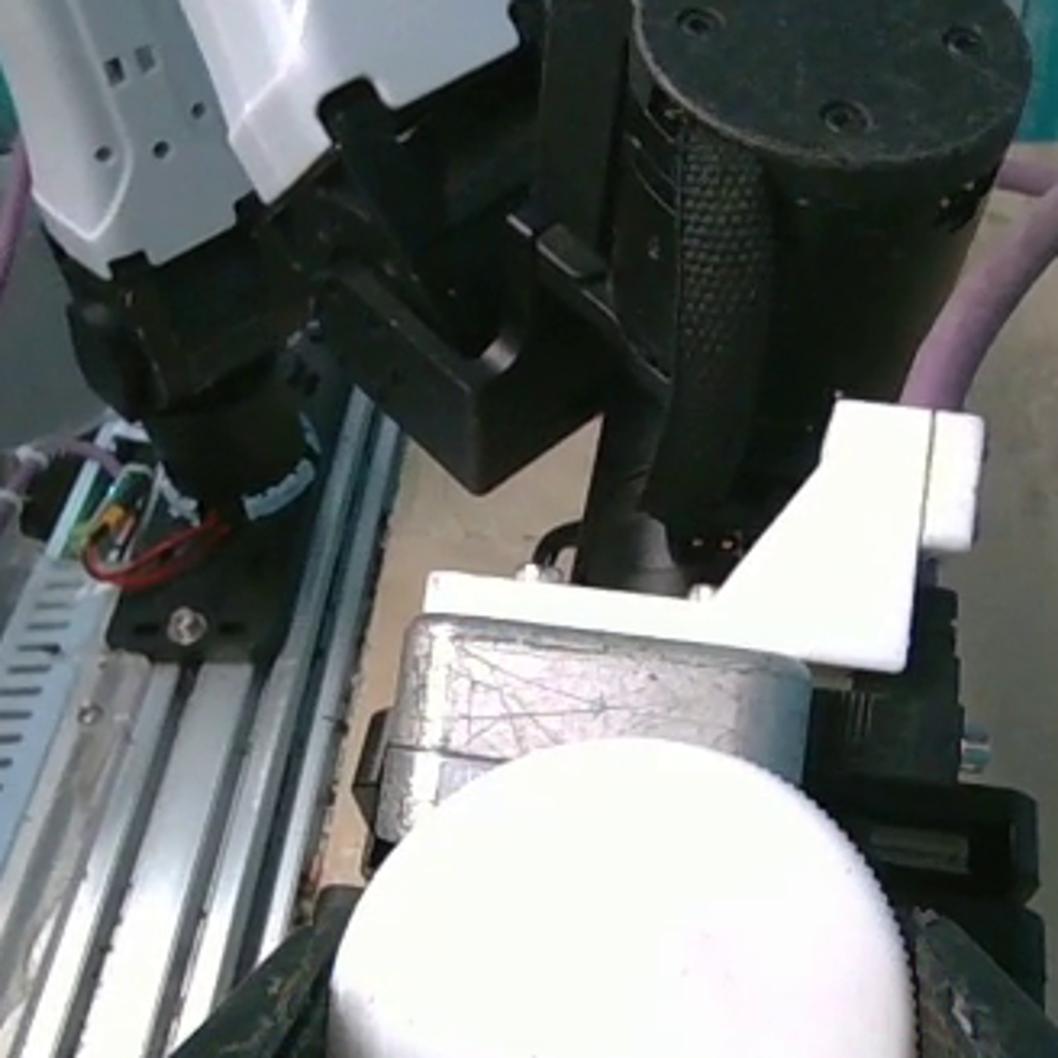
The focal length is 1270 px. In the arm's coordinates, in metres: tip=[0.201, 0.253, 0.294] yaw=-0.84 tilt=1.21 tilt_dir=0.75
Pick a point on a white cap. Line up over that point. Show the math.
White cap: at (617, 1033)
Where the gripper would land: (626, 987)
Gap right in the picture ≈ 0.000 m
Gap up in the picture ≈ -0.008 m
Picture right, in the arm's axes = (cos(yaw), sin(yaw)) = (cos(-0.84), sin(-0.84)) = (0.667, -0.745)
Picture up, in the arm's axes = (-sin(yaw), cos(yaw)) = (0.745, 0.667)
Move = gap right × picture right + gap up × picture up = 0.000 × (0.667, -0.745) + (-0.008) × (0.745, 0.667) = (-0.006, -0.005) m
New position = tip + move = (0.201, 0.253) + (-0.006, -0.005) = (0.195, 0.248) m
Length of the move = √((-0.006)² + (-0.005)²) = 0.008 m
Lined up already (within 0.02 m)? 0.008 < 0.02, so yes
